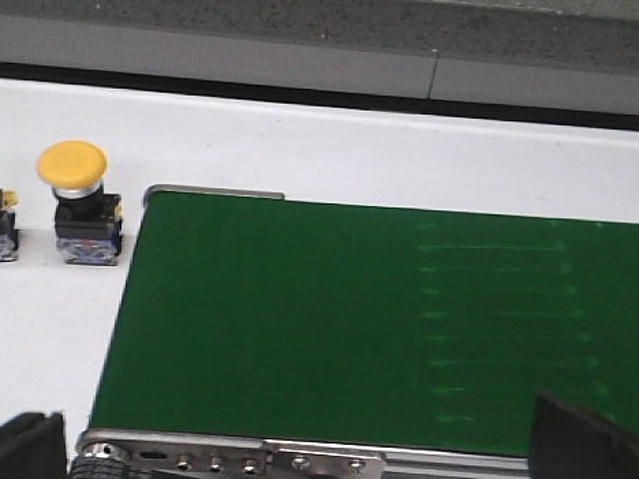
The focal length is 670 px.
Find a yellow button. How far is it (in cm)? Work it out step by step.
Pixel: (70, 164)
Endpoints: (37, 165), (105, 165)
Size in the image = 105 − 37 = 68 px
Physical size ≈ 3.7 cm
Distance = focal length × physical size / size in the image = 670 × 3.7 / 68 = 36.5 cm
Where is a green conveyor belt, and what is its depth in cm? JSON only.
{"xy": [286, 320], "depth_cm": 32.9}
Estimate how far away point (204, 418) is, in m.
0.293
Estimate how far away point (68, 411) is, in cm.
36.6
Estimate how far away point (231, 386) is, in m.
0.304
